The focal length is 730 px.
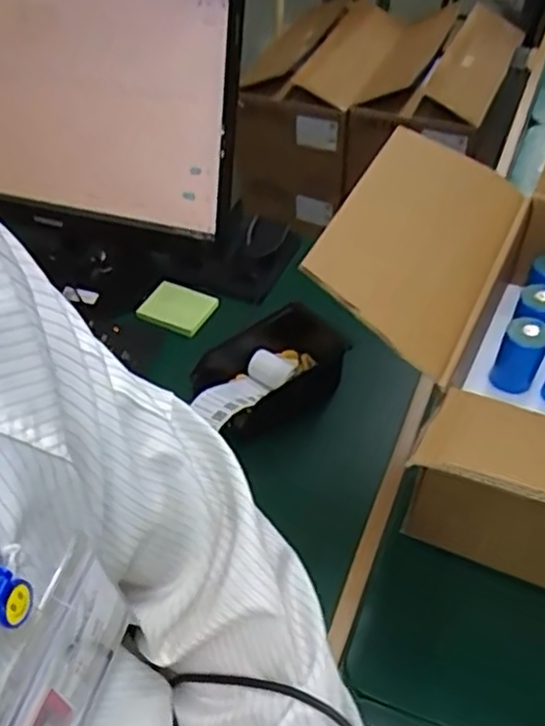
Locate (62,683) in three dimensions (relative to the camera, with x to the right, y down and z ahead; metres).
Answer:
(-0.088, 0.134, 0.288)

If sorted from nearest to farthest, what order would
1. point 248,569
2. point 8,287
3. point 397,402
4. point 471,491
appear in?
point 8,287 < point 248,569 < point 471,491 < point 397,402

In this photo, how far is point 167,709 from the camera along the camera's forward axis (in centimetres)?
37.6

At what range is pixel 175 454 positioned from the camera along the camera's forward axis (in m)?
0.342

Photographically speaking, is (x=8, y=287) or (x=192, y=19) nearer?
(x=8, y=287)

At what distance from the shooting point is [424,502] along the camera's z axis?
63.5 centimetres

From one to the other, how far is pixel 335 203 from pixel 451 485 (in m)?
1.225

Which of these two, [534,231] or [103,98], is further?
[103,98]

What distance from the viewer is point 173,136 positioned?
81.6cm

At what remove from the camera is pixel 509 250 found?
2.412 feet

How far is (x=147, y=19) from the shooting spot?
2.578 feet

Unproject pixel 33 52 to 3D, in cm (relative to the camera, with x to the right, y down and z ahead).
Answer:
(-27.4, -35.3, 85.8)

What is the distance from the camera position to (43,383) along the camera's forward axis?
0.862 feet

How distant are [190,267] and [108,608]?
27.54 inches

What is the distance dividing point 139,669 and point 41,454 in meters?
0.189

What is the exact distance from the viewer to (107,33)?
81.7cm

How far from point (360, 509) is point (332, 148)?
1.143 meters

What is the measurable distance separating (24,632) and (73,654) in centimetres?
3.8

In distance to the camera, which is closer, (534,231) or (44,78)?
(534,231)

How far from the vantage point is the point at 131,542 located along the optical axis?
0.336 m

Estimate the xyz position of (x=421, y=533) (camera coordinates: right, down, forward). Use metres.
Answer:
(0.138, 0.158, 0.666)

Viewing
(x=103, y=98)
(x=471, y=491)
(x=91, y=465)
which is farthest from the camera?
(x=103, y=98)

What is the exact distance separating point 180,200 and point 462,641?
1.828ft
